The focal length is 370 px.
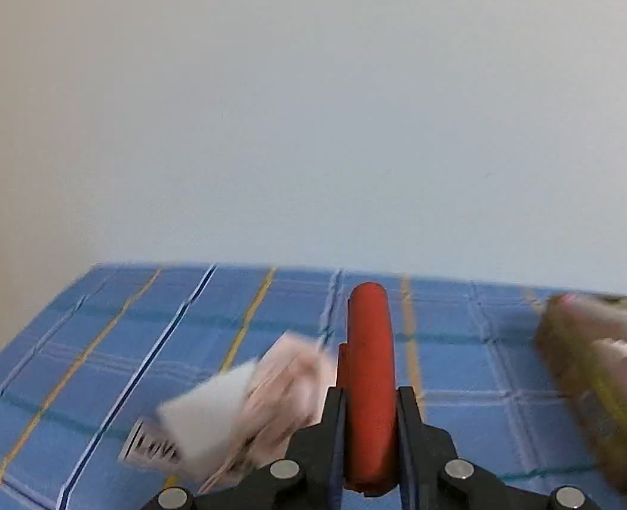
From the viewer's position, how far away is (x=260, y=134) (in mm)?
447

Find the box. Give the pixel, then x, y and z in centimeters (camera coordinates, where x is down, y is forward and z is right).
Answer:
(590, 418), at (12.9, 21.6, 22.6)

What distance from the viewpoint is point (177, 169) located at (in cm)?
48.2

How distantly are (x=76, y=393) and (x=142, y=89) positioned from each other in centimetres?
39.2

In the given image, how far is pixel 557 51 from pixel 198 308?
1.828ft

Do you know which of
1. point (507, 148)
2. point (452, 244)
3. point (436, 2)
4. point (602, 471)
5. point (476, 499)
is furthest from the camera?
point (452, 244)

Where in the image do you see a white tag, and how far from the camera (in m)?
(208, 414), 0.245 m

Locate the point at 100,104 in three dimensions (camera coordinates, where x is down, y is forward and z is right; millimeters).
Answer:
(-235, 455, -327)

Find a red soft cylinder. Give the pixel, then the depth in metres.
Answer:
(370, 370), 0.117 metres

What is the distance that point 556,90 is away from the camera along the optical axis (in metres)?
0.353

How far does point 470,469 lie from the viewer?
0.230 feet

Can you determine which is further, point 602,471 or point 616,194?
point 616,194

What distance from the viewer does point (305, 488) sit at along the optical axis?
73 millimetres

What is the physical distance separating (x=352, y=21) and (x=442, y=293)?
365mm

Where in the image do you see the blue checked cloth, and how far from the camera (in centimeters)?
(64, 370), 33.1 centimeters

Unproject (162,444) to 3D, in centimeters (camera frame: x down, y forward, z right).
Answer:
(14.8, 25.4, -13.0)

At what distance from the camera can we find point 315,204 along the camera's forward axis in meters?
0.475

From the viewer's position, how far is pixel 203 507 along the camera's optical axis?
69mm

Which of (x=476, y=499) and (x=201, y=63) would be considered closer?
(x=476, y=499)

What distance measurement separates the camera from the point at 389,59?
38.5 centimetres

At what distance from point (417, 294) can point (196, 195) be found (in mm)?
330
